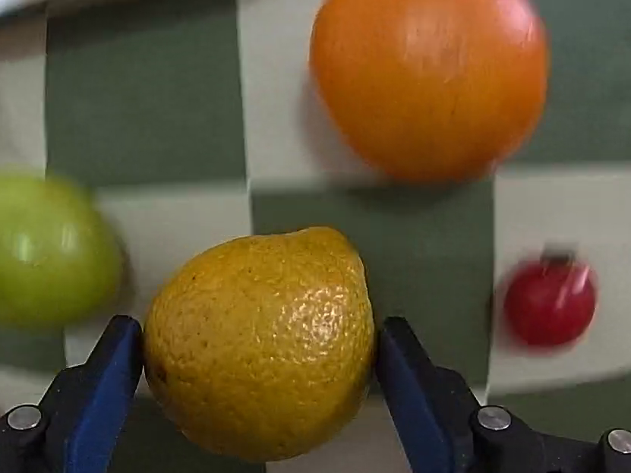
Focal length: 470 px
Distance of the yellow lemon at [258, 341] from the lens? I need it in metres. 0.093 m
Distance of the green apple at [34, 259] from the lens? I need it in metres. 0.123 m
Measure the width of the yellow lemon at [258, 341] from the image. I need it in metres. 0.054 m
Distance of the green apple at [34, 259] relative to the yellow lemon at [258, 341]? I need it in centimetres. 7.1 cm
